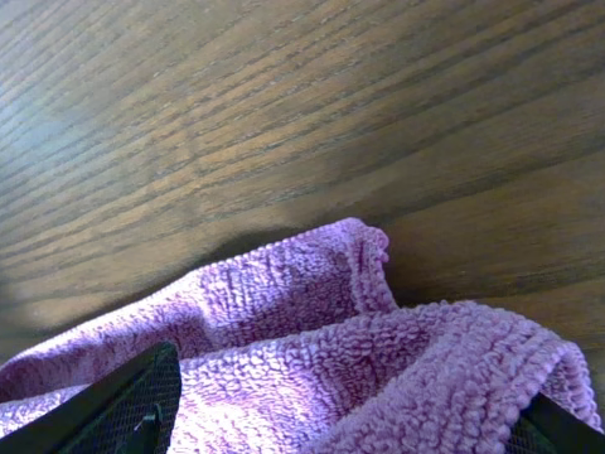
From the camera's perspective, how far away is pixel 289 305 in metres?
0.14

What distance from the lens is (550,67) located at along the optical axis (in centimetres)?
10.2

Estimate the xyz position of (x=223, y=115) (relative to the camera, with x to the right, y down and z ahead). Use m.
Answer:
(-0.028, -0.040, 0.148)

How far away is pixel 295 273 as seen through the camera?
0.13m

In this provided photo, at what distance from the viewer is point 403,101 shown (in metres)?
0.12

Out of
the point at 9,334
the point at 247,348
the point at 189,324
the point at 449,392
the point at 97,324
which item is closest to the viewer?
the point at 449,392

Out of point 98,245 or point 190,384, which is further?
point 98,245

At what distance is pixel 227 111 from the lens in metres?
0.15

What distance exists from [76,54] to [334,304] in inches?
6.25

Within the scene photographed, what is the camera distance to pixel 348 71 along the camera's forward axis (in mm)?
126

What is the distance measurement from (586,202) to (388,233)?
0.05 meters

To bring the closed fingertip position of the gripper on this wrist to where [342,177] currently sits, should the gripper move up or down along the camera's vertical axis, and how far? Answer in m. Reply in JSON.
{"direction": "up", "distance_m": 0.050}

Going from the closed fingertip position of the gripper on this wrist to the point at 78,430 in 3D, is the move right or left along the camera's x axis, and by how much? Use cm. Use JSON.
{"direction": "left", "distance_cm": 3.9}

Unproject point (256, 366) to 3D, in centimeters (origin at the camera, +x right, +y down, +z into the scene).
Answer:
(-1.4, 4.4, 12.9)

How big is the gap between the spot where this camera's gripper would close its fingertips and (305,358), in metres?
0.03

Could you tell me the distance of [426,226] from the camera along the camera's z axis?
0.388ft

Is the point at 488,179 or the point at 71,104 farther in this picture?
the point at 71,104

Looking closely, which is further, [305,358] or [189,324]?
[189,324]

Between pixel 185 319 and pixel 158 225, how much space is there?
0.04 metres

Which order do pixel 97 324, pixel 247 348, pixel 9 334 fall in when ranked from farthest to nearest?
pixel 9 334
pixel 97 324
pixel 247 348

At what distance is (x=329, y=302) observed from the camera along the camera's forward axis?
0.422 ft

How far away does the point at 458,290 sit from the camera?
11.6cm

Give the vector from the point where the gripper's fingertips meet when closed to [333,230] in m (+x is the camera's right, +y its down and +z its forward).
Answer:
(0.008, -0.033, 0.032)

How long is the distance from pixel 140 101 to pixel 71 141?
46mm

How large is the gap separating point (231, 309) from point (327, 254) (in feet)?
0.14

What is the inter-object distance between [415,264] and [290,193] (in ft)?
0.15

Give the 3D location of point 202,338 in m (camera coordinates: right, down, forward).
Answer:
(-0.037, 0.041, 0.152)
